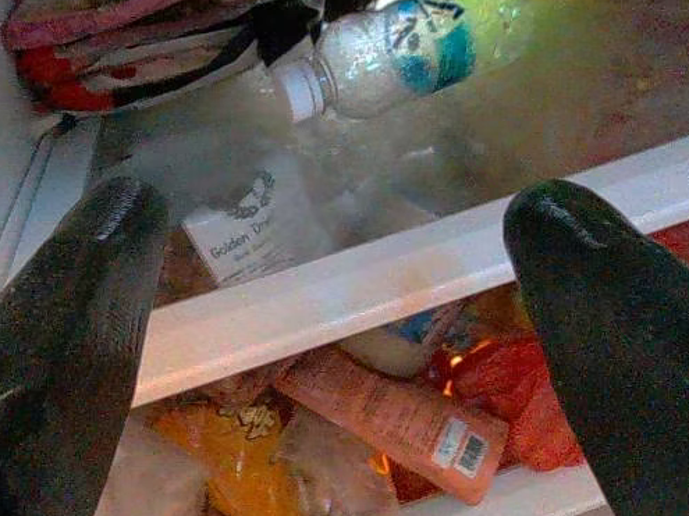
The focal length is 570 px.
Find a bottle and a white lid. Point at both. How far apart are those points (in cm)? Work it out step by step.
Bottle: pixel (396, 54), depth ≈ 26.4 cm
White lid: pixel (295, 79), depth ≈ 25.0 cm
Difference across the image ≈ 4.9 cm
Depth difference = 26.4 - 25.0 = 1.4 cm
Straight-line distance = √(difference across the image² + depth difference²) = √(4.9² + 1.4²) = 5.1 cm
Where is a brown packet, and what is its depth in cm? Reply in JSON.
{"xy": [451, 444], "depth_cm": 30.6}
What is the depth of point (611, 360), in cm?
7.3
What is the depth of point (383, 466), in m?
0.31
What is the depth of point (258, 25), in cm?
30.9
